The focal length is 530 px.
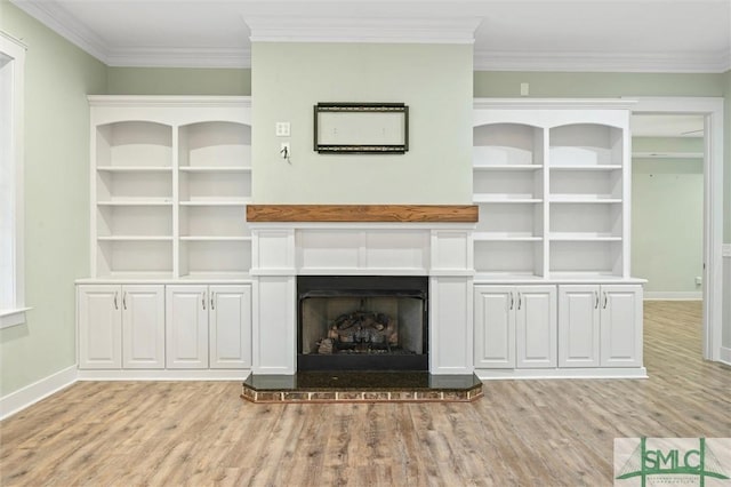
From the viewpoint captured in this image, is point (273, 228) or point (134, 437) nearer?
point (134, 437)

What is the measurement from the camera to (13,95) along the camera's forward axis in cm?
354

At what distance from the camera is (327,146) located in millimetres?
4172

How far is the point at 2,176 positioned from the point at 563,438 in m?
3.97

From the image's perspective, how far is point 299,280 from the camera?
4.21 m

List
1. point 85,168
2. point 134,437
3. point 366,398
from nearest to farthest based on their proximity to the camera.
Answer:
point 134,437
point 366,398
point 85,168

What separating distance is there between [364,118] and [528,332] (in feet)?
7.27

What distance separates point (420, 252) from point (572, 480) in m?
2.05

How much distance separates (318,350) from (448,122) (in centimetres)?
212

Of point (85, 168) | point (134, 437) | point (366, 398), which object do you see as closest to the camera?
point (134, 437)

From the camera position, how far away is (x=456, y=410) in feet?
11.8

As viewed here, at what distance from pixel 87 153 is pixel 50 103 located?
0.59 meters

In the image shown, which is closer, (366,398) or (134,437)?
(134,437)

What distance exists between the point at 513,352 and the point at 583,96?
2.42m

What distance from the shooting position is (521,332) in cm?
440

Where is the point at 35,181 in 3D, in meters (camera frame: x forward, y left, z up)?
(3.79, 2.37, 0.45)

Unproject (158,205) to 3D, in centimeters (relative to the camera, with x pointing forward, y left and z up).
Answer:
(473, 186, 34)

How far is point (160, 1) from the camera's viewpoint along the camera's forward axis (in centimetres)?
378

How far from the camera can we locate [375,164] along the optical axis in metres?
4.20

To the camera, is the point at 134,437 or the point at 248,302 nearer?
the point at 134,437

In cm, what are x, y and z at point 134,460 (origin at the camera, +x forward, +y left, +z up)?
(280, 123, -115)

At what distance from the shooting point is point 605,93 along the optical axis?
4867 millimetres

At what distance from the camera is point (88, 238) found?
450cm
